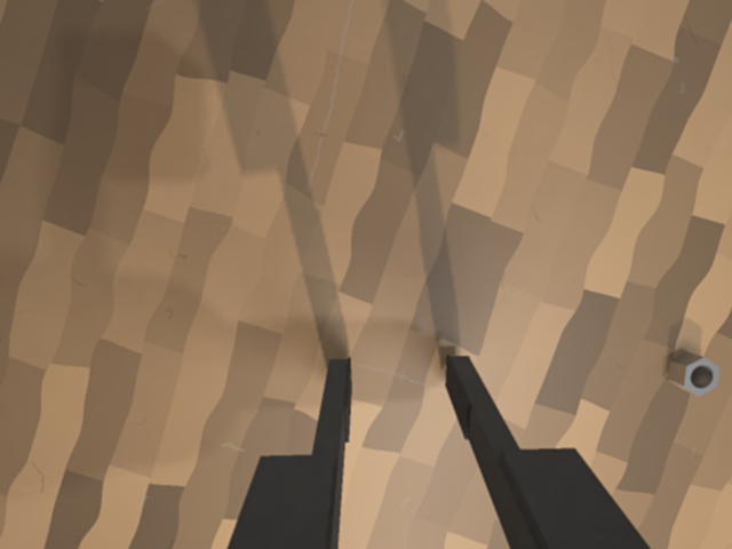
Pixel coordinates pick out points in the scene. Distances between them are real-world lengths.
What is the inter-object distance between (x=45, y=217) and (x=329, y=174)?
96 mm

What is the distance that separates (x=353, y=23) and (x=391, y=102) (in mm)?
28

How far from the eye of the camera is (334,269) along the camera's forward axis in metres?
0.122

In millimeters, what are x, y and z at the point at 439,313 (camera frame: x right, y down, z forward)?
(27, 14, 126)

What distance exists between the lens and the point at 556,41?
4.71 inches

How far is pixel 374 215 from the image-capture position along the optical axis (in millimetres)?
121

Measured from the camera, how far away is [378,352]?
0.126 m

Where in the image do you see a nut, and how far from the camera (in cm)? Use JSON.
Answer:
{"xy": [700, 375], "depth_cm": 13.1}

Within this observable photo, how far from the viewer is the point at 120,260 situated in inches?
4.64

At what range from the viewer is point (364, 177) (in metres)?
0.120

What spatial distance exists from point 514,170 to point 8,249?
0.175m

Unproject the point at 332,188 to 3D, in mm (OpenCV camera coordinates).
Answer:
(-12, -30, 120)

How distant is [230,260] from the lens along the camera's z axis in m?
0.120

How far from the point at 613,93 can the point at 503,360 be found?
0.103m

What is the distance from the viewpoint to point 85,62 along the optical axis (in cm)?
11.2
